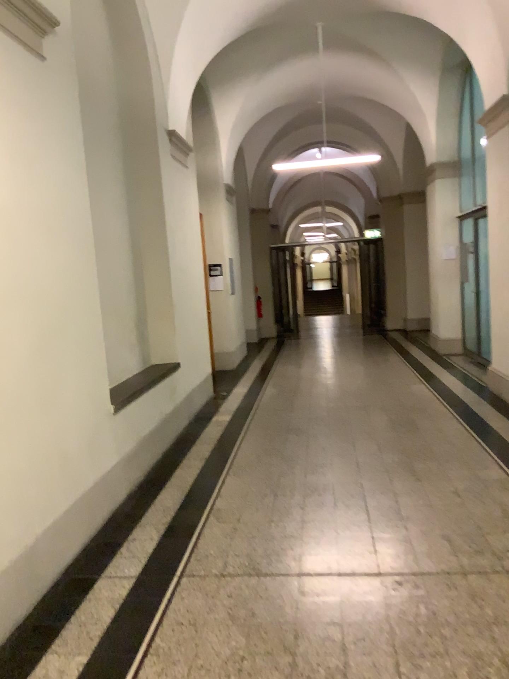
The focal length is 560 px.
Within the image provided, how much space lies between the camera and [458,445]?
460 centimetres

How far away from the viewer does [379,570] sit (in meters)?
2.81

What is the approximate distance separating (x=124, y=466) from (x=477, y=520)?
2.37 metres

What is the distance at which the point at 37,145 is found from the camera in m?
2.97

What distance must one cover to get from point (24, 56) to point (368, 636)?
3204 millimetres

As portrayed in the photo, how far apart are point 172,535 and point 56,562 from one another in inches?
27.6

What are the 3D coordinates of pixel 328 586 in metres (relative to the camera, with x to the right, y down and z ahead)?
(0.36, 1.22, 2.71)

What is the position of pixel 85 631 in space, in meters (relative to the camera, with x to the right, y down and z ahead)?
(-0.74, 1.32, 2.48)

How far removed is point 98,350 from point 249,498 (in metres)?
1.43

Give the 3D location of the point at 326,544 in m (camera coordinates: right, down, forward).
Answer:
(0.40, 1.18, 3.13)

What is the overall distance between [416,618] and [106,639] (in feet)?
4.37

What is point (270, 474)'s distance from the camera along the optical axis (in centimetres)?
425

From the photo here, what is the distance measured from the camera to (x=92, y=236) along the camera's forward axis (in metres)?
4.36

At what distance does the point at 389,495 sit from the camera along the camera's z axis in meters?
3.71

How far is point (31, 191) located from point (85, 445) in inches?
59.7

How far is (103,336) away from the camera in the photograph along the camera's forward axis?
4.41 metres

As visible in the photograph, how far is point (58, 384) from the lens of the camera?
3.10 m

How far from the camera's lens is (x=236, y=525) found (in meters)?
3.45
